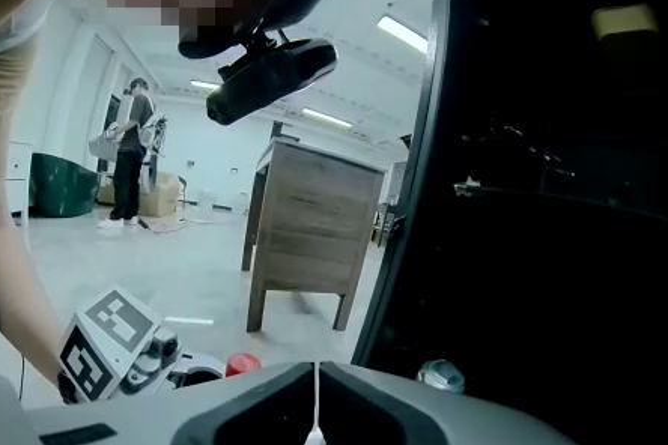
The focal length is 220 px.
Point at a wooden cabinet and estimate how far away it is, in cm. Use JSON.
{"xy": [313, 223], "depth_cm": 92.3}
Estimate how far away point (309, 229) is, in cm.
92.3
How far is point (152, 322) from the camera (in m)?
0.181
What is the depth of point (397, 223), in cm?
25.7
